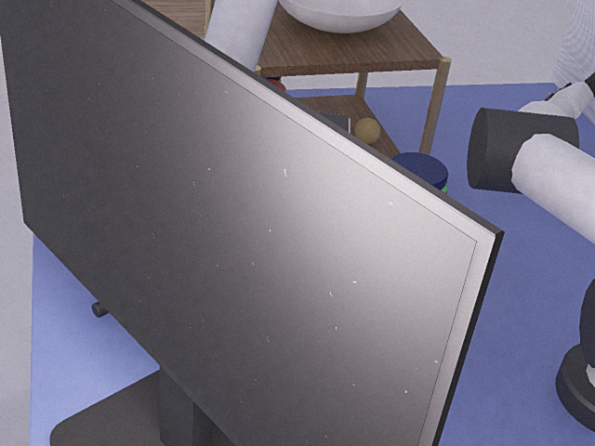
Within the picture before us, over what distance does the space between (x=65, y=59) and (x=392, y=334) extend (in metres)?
0.38

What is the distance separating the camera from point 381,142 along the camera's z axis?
1.37 meters

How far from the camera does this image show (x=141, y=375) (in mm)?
943

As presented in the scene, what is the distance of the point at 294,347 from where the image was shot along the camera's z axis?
583mm

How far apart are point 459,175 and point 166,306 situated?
745 mm

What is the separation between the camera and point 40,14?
70.3cm

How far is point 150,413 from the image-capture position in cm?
89.0

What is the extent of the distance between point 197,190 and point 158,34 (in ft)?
0.37

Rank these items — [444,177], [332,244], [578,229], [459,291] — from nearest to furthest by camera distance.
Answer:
[459,291]
[332,244]
[578,229]
[444,177]

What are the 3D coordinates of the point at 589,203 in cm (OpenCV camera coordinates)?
(30.4, -2.0, 87.0)

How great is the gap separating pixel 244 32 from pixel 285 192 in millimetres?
470

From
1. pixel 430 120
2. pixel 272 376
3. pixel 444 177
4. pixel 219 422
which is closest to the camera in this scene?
pixel 272 376

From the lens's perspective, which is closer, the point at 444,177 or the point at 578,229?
the point at 578,229

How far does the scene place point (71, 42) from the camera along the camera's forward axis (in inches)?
26.70

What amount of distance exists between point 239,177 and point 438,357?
0.598 feet

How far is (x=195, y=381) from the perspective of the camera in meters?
0.72

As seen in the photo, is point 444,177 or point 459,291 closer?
point 459,291

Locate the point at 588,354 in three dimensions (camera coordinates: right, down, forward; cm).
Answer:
(32.2, 14.6, 92.6)

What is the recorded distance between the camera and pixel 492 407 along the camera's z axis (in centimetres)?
95.6

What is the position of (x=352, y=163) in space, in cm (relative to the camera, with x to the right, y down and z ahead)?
(3.1, -3.4, 46.7)

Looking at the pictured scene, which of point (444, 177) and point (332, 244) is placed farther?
point (444, 177)

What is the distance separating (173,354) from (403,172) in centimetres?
36.8

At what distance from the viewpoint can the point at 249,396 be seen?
658 millimetres
